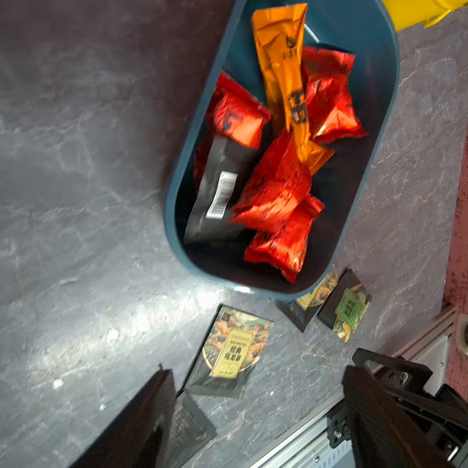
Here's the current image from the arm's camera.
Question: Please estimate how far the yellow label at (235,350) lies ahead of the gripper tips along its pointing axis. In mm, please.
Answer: 140 mm

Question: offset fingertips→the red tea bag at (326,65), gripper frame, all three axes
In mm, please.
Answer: Right: 62 mm, then up: 107 mm, then forward: 222 mm

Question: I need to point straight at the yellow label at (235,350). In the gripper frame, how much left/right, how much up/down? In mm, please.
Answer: Left: 26 mm, then down: 149 mm

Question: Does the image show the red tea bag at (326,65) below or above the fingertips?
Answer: Above

